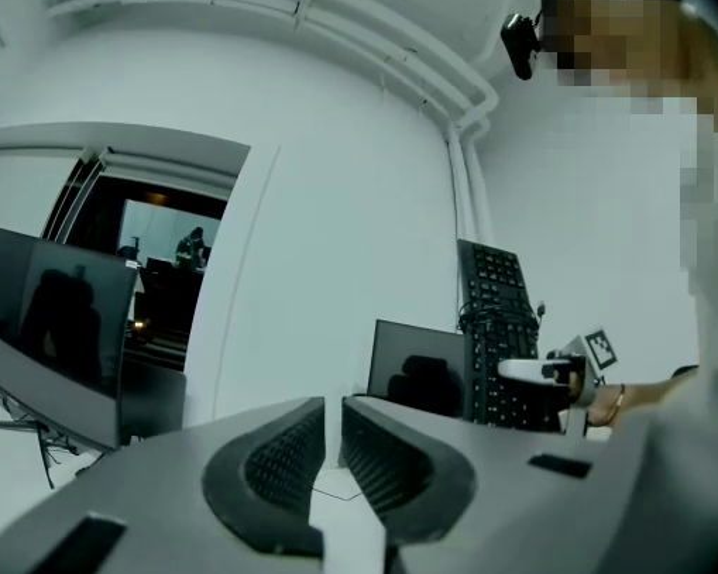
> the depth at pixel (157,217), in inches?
Around 25 inches.
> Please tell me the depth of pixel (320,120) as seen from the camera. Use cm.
Around 86 centimetres.
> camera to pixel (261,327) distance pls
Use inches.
Around 23 inches.
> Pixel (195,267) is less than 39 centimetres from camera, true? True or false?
False.
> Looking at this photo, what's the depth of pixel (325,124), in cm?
Around 86 centimetres.
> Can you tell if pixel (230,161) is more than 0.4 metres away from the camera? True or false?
True.
